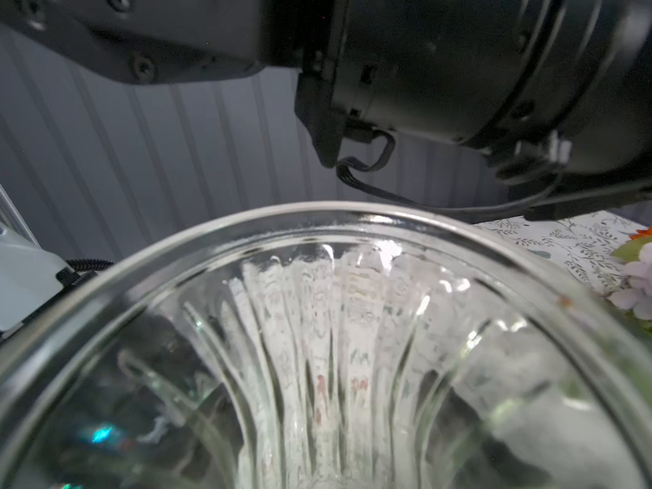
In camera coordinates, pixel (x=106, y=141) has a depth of 16.2 in.
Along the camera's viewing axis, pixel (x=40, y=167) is 16.3 in out.
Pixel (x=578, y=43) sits 2.5 in from the camera.
